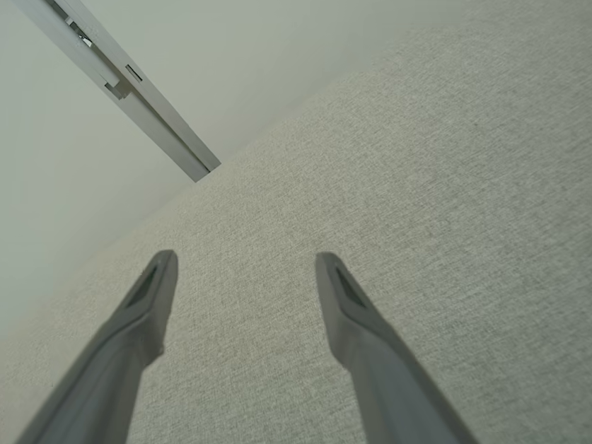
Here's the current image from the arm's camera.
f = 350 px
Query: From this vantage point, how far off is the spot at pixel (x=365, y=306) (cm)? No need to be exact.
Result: It's about 9 cm away.
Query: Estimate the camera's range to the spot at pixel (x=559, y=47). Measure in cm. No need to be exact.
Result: About 25 cm from the camera.
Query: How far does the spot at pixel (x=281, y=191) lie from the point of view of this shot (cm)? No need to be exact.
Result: Maybe 30 cm.
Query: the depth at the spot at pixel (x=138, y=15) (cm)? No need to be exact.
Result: The depth is 55 cm.
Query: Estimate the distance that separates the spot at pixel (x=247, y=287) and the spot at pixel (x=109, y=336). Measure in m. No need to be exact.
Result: ~0.18 m
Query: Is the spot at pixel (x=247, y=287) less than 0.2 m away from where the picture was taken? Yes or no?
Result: No
